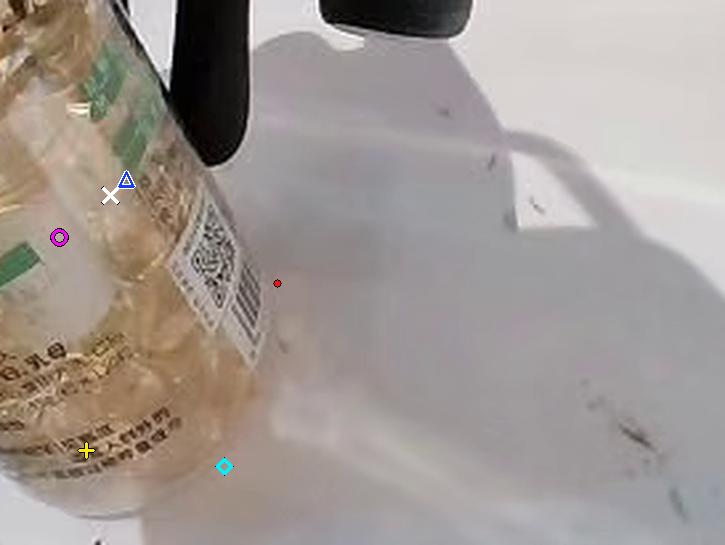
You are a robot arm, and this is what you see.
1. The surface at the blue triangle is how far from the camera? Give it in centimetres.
About 10.0 cm.
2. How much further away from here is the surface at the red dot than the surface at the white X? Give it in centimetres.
Approximately 4.5 cm.
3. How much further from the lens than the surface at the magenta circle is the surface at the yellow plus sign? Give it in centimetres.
The surface at the yellow plus sign sits 2.0 cm further back.
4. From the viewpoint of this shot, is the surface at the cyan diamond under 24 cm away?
Yes.
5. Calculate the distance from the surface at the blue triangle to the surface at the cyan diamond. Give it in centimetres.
Around 5.1 cm.
